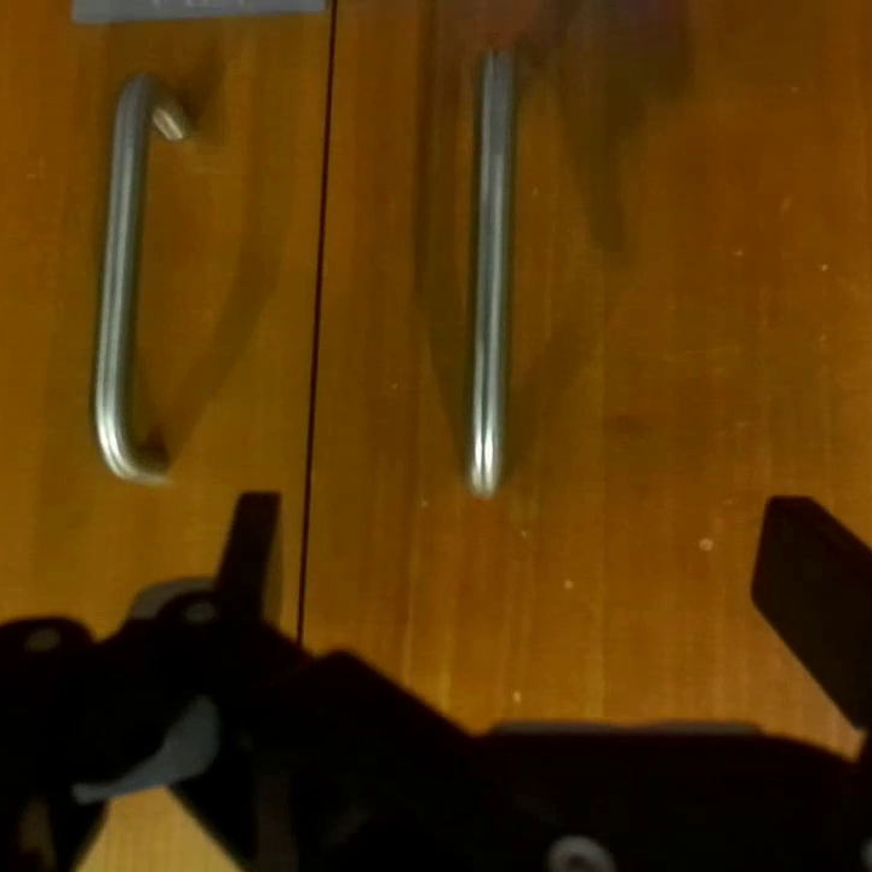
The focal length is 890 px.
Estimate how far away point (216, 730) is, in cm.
11.6
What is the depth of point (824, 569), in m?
0.14
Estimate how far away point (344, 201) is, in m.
0.23
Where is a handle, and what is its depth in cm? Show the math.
Location: (494, 279)
Edge pixels: (486, 497), (498, 54)
Apparent size = √((498 − 486)² + (497 − 54)²) = 443 px
Actual size ≈ 10.0 cm
Depth = focal length × actual size ÷ apparent size = 890 × 10.0 ÷ 443 = 20.1 cm
